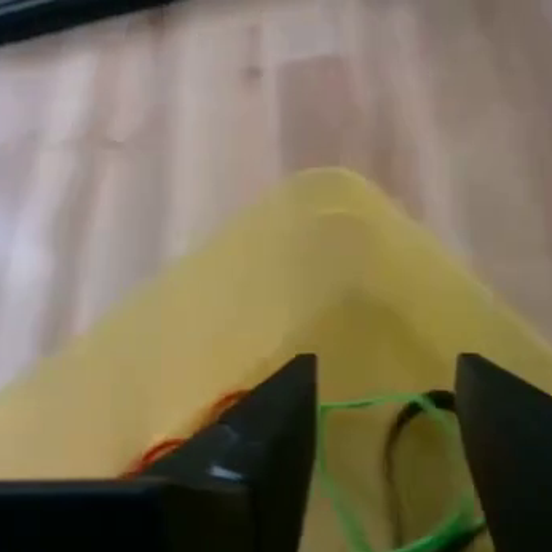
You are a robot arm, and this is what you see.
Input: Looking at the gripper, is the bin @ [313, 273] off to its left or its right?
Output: left
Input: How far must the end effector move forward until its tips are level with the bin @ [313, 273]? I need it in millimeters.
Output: 112
